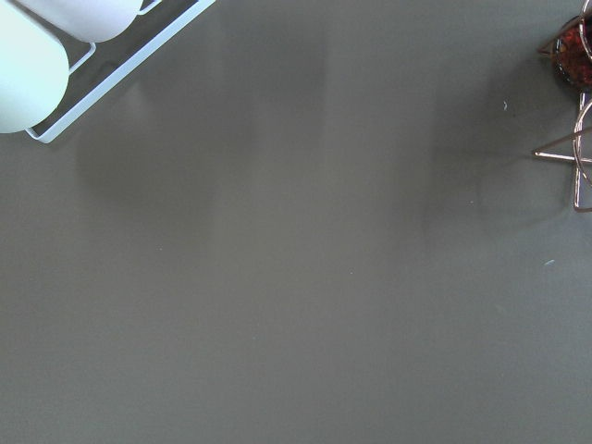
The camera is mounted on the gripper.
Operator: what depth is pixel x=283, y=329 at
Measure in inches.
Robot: 13.9
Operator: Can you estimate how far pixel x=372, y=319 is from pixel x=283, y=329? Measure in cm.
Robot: 7.4
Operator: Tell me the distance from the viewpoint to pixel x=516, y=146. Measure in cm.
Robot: 36.7
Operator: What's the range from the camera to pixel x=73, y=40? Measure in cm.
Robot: 35.7
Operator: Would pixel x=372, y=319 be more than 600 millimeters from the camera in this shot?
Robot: No
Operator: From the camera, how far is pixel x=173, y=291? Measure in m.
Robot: 0.353
